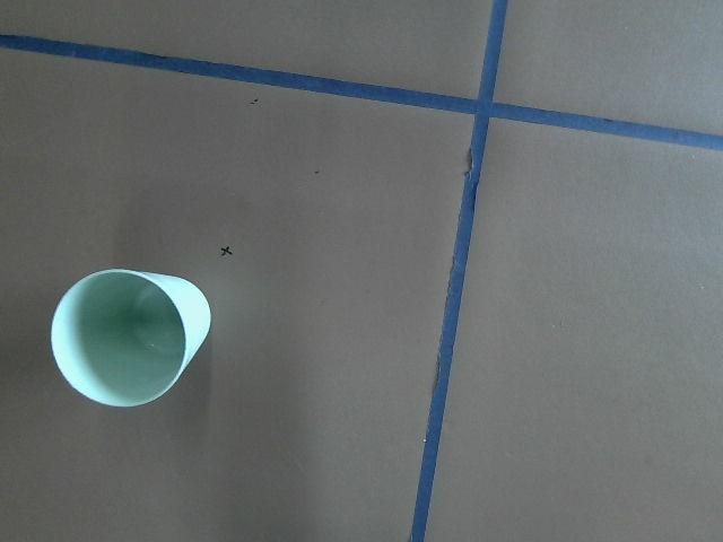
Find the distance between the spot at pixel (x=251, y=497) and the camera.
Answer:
0.379 m.
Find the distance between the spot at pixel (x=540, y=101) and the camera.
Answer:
0.365 m.
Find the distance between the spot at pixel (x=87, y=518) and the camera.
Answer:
0.378 m.
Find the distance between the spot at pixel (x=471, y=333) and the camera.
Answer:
0.374 m.
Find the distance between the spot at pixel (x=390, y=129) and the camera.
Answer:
0.365 m.
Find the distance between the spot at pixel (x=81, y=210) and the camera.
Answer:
0.365 m.
